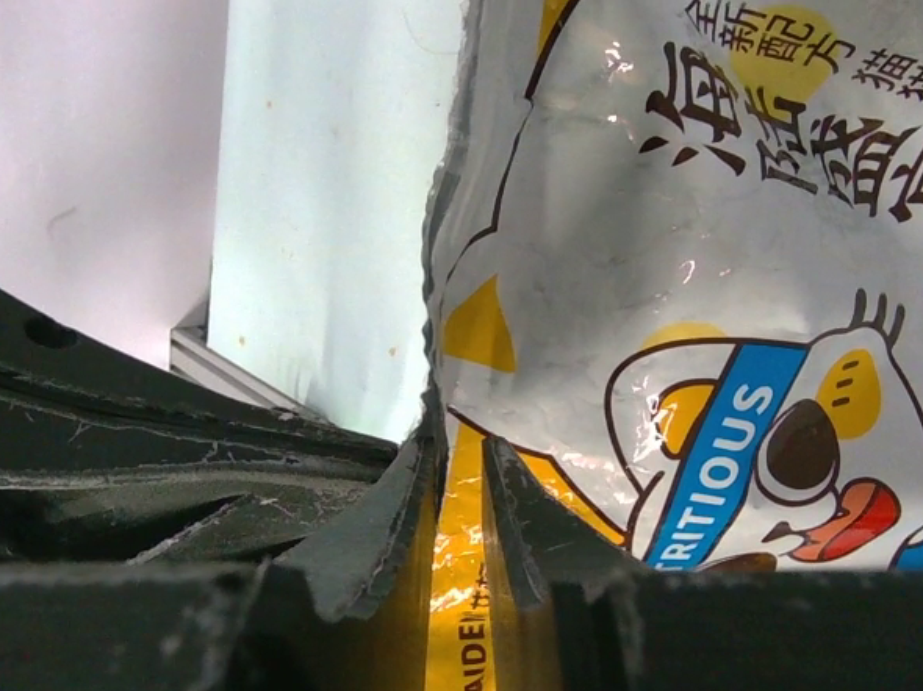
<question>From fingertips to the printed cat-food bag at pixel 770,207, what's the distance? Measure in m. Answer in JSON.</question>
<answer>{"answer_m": 0.085}</answer>
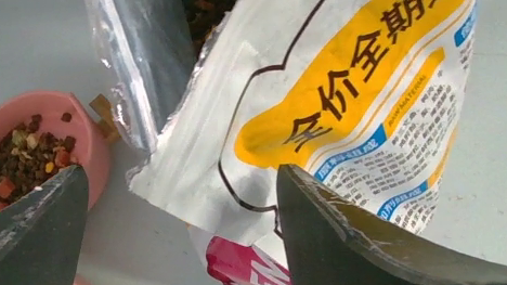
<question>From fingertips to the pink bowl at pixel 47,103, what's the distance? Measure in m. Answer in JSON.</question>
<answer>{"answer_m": 0.315}</answer>
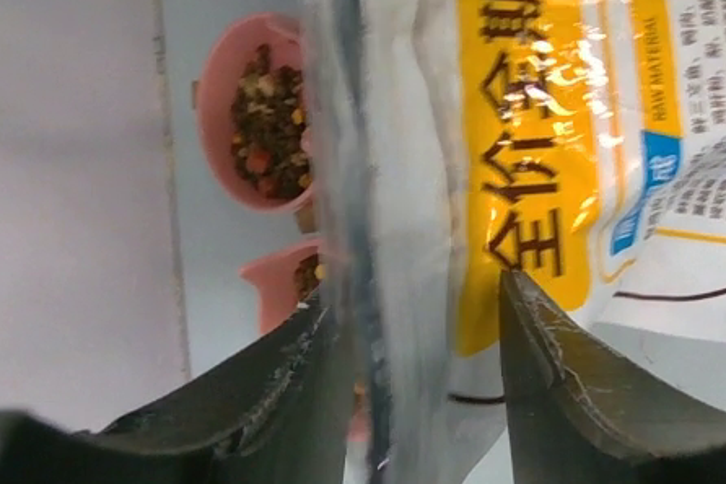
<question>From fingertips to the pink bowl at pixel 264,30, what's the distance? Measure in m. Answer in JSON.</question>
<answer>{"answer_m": 0.353}</answer>
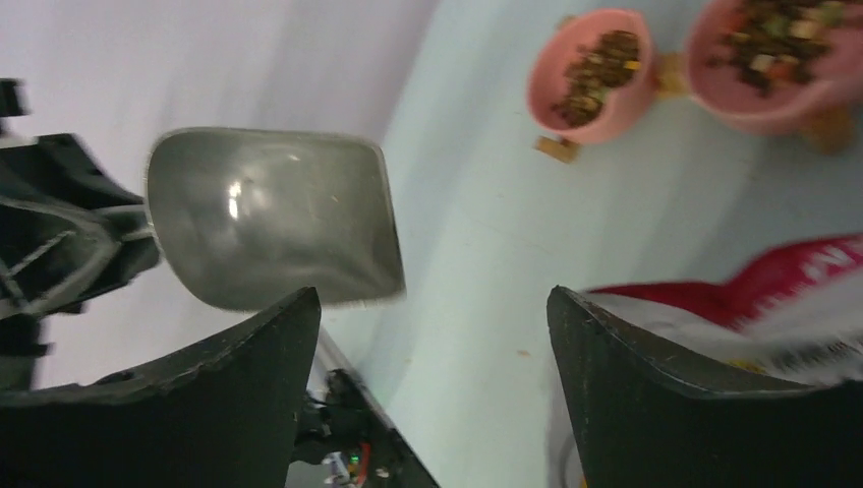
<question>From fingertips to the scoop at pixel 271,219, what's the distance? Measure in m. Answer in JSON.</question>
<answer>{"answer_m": 0.091}</answer>
